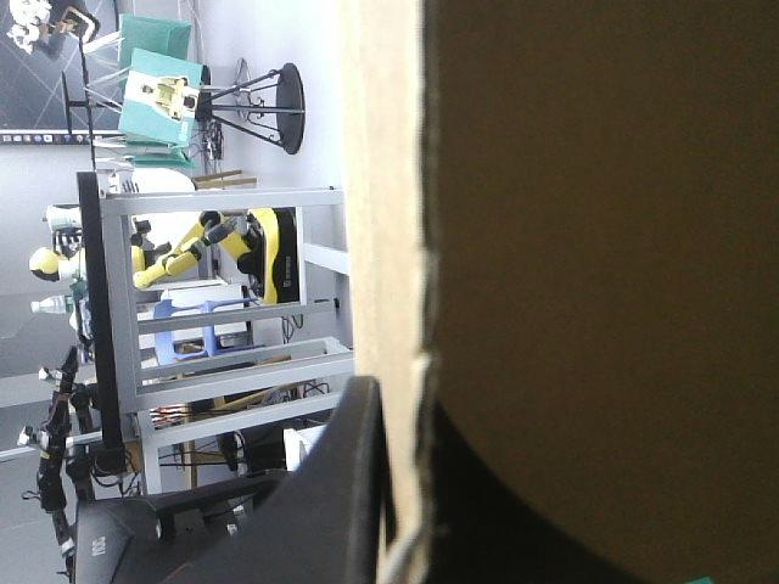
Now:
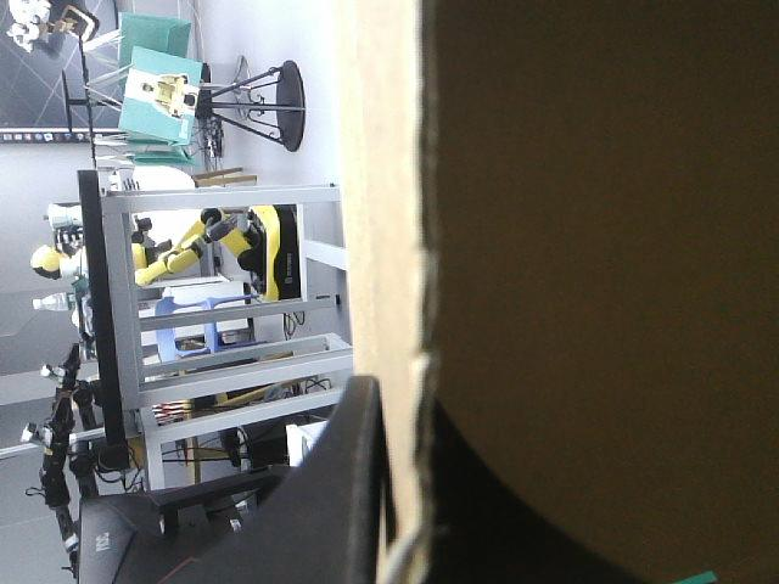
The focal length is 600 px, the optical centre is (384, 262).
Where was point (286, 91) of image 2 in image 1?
[286, 94]
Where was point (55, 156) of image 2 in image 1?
[54, 158]
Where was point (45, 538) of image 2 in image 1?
[41, 542]
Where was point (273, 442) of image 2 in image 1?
[271, 446]
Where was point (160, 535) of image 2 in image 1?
[156, 540]
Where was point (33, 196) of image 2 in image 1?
[32, 198]
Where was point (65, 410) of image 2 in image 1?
[62, 413]
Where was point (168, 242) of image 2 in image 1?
[167, 245]
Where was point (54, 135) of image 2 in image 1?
[53, 137]
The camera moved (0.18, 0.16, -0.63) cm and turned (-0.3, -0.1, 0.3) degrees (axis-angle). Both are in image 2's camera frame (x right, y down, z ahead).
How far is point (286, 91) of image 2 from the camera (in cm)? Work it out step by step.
In image 1: (286, 94)
Lens distortion: small
With the camera's turn undone = (286, 94) rotated by (0.3, 0.1, -0.3) degrees = (286, 91)
Disparity in x = 286 − 286 = 0 px, too small to triangulate
Estimated depth ≈ 347.0 cm
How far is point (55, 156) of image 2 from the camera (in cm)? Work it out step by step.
In image 1: (54, 158)
Lens distortion: small
With the camera's turn undone = (54, 158) rotated by (0.3, 0.1, -0.3) degrees = (55, 157)
Disparity in y = 157 − 156 = 1 px, too small to triangulate
Estimated depth ≈ 431.4 cm
